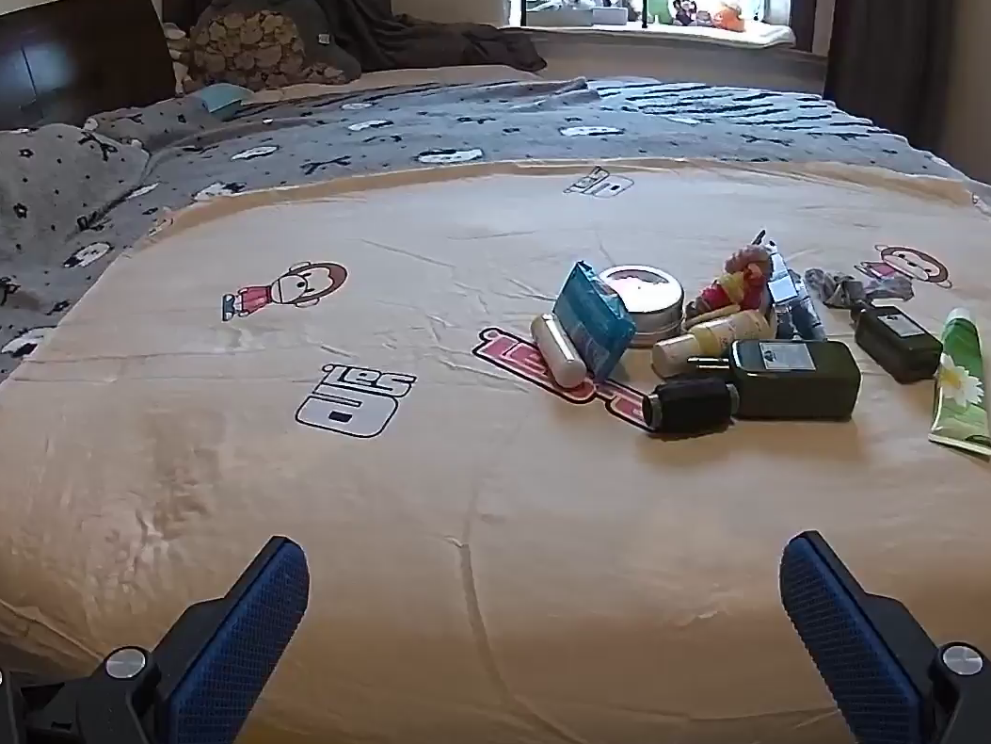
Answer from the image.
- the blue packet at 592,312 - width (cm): 4.2
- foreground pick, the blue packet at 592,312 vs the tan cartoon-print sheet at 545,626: tan cartoon-print sheet
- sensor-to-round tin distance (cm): 39.1
